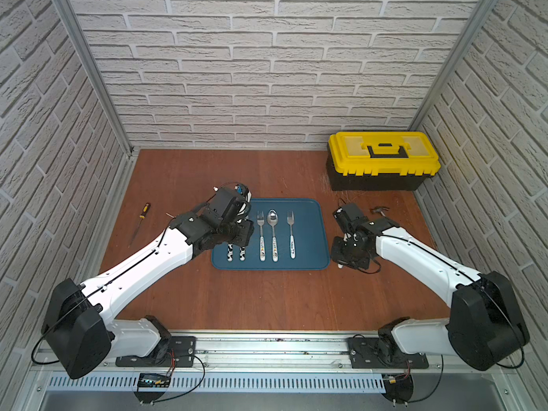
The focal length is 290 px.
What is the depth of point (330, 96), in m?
1.071
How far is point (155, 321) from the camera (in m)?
0.680
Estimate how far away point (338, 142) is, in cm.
101.6
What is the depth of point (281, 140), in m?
1.233
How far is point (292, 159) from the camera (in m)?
1.205
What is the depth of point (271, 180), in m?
1.130
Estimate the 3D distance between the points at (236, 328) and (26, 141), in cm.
72.9
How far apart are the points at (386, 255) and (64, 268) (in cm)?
89.3
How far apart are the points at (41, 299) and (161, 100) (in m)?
0.735
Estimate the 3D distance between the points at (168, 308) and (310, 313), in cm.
41.2
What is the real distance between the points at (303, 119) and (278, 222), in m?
0.436
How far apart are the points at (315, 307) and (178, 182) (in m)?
0.659
